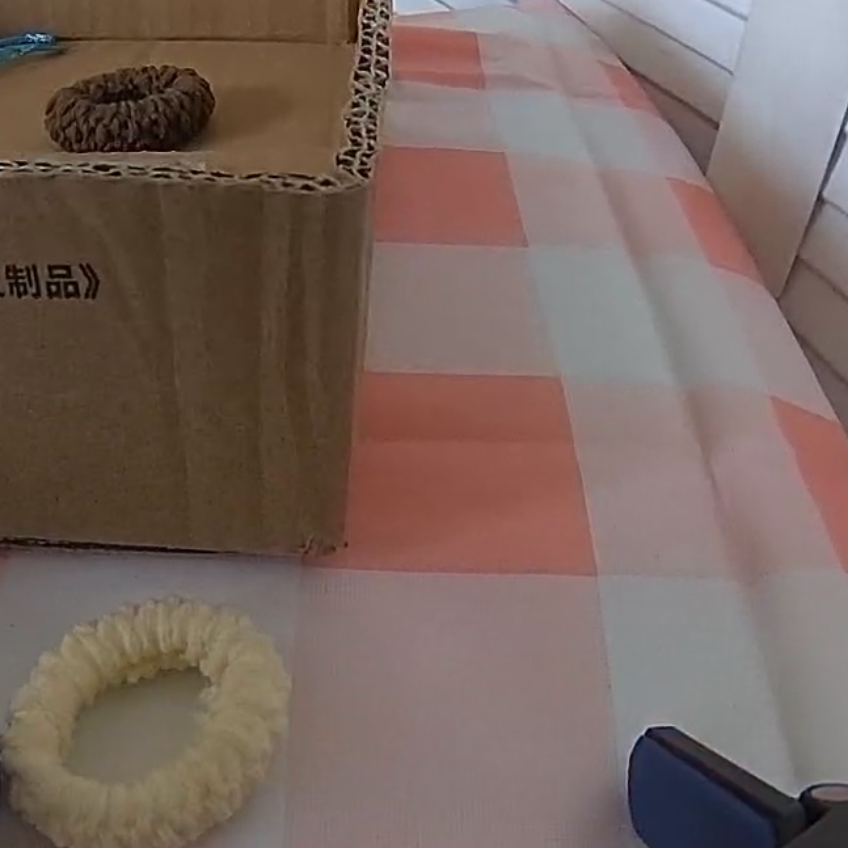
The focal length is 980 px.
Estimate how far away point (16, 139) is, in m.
0.272
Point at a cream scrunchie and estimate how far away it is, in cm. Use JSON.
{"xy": [164, 809], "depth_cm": 13.7}
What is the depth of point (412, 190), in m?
0.273
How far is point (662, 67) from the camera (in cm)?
37.6
